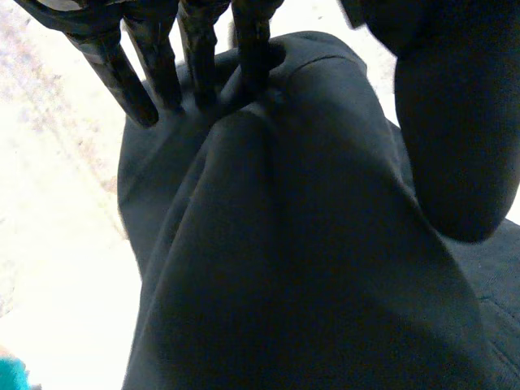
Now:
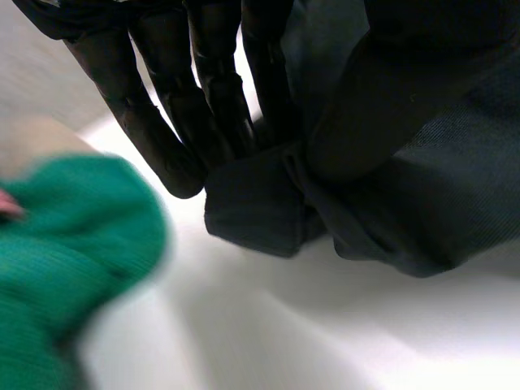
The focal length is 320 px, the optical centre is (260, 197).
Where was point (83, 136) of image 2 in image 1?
[52, 285]
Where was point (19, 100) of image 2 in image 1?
out of view
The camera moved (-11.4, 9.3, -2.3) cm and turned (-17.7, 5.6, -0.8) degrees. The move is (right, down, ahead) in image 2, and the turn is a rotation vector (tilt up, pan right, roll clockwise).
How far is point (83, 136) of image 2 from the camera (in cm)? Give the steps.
In image 1: (52, 285)
Lens distortion: small
Corrected for the turn = (52, 285) rotated by (17.7, -5.6, 0.8) degrees = (12, 183)
Disparity in x = 12 - 83 = -71 px
Pixels from centre = 12 - 260 = -248 px
Depth = (focal length * move right - pixels from centre * move ahead) / disparity = (320 * (-11.4) - (-248) * (-2.3)) / (-71) = (-3648 - 570.4) / (-71) = -4218.4 / (-71) = 59.4 cm
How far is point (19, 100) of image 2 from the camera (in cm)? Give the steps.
In image 1: out of view, so can't triangulate
Estimated depth ≈ 52.0 cm
